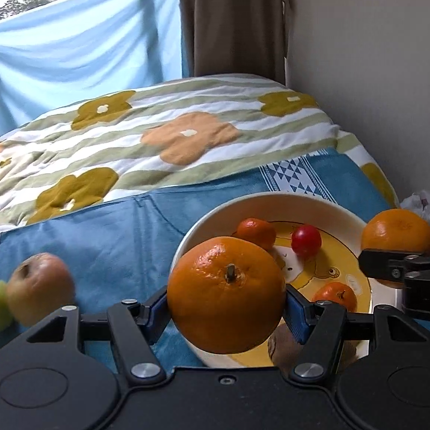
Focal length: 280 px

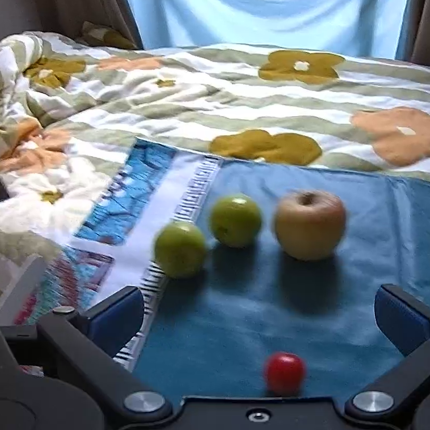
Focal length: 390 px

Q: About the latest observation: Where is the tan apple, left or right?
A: right
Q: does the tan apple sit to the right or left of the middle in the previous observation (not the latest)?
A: left
